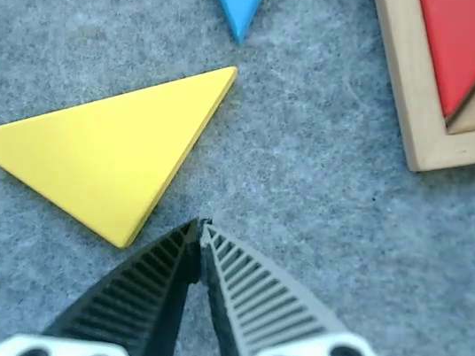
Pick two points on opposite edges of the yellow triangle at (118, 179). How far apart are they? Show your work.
Physical size ≈ 4.5 cm
Endpoints: (98, 100), (134, 238)
Size in pixels = √((134 - 98)² + (238 - 100)²) = 143 px
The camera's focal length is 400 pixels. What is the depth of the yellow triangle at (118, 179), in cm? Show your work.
Depth = focal length · physical size / size in pixels = 400 · 4.5 / 143 = 12.6 cm
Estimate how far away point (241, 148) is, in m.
0.129
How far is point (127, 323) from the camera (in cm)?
8.4
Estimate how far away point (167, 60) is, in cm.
13.3
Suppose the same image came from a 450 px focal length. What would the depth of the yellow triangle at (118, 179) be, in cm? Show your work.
Depth = focal length · physical size / size in pixels = 450 · 4.5 / 143 = 14.2 cm
